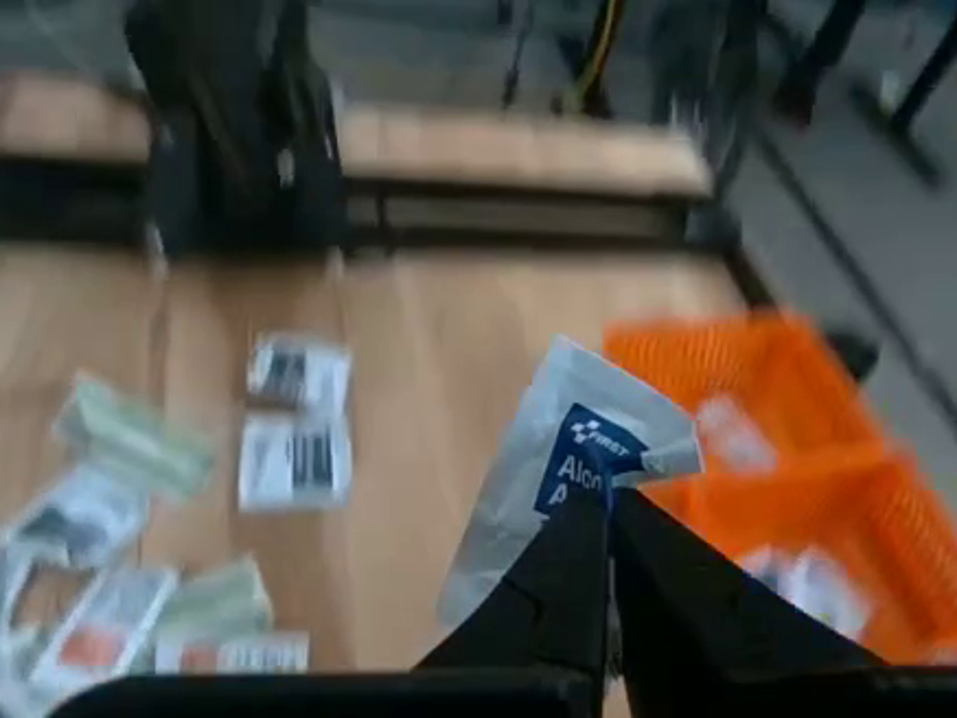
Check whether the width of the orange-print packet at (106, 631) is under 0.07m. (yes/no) yes
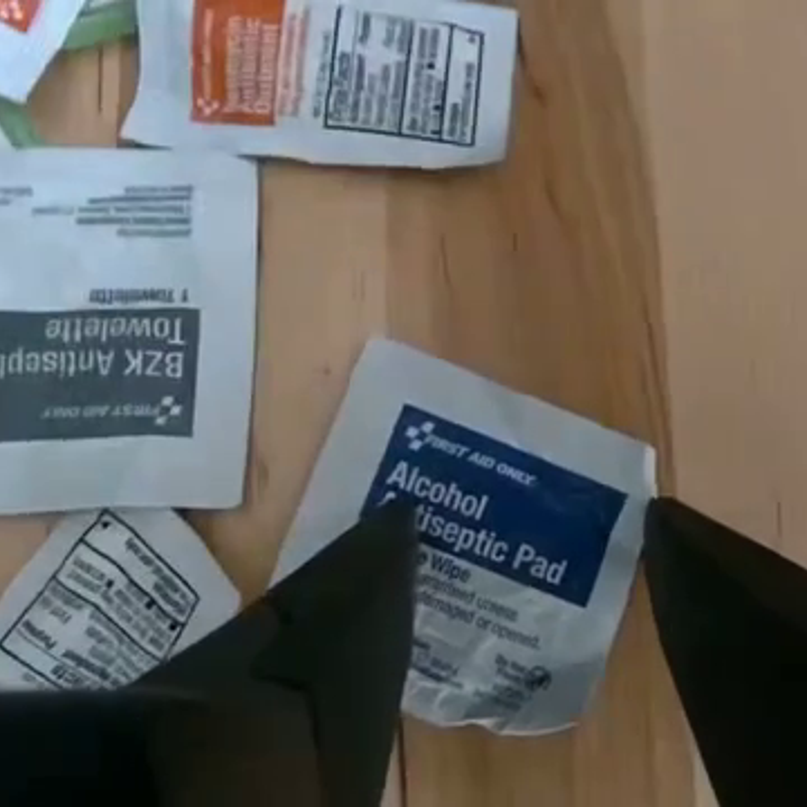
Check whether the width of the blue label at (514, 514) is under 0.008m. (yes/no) no
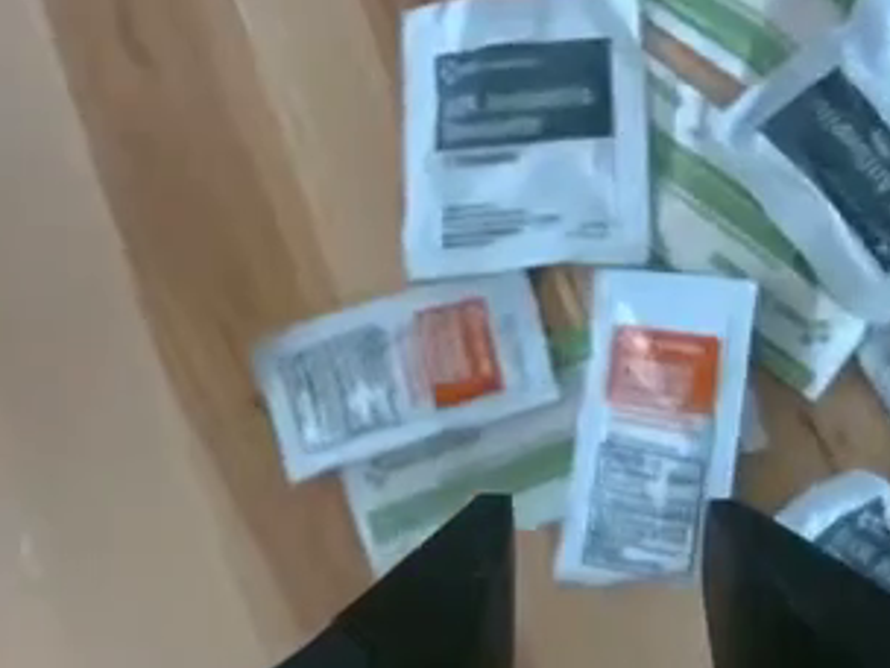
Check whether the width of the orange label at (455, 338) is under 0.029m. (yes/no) yes
